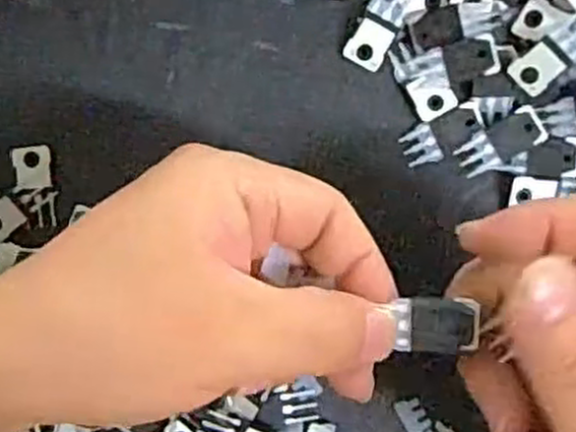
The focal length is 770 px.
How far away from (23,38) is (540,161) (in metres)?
0.215

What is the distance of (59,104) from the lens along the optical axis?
31.3 centimetres

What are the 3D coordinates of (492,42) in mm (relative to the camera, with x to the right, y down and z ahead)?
(78, -66, 309)

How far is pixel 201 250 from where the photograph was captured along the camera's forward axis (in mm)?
203

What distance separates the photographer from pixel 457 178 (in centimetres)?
32.0

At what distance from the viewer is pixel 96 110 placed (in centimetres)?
31.5

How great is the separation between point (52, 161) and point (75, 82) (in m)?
0.034

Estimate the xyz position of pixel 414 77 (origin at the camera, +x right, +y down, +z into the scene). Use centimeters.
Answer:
(4.9, -5.5, 31.7)

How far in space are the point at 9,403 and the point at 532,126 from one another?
0.221m

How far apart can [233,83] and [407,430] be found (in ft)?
0.529

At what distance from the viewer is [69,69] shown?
315 mm

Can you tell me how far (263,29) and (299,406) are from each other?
156mm

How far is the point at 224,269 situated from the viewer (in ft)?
0.669

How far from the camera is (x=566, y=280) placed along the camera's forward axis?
0.204 m

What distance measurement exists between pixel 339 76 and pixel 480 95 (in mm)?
56

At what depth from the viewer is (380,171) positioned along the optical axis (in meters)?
0.325

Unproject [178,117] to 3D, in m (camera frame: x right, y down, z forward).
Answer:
(-0.046, -0.040, 0.318)

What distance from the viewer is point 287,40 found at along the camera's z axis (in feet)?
1.042
